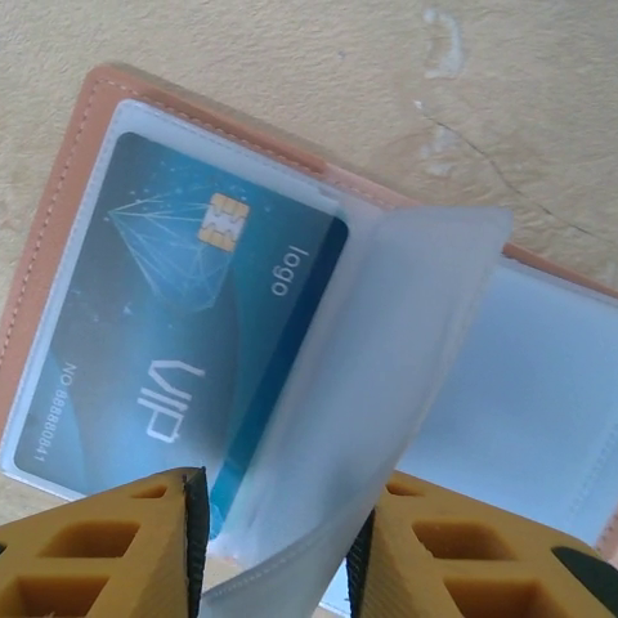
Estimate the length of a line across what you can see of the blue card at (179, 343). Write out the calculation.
Real size ≈ 5.8 cm
Endpoints: (64, 296), (282, 386)
Size in the image = √((282 − 64)² + (386 − 296)²) = 236 px
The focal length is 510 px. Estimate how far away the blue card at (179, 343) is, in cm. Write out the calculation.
Depth = focal length × real size / size in the image = 510 × 5.8 / 236 = 12.5 cm
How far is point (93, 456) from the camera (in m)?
0.129
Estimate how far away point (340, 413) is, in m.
0.104
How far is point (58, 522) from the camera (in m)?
0.070
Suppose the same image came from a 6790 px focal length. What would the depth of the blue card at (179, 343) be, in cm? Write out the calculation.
Depth = focal length × real size / size in the image = 6790 × 5.8 / 236 = 166.9 cm
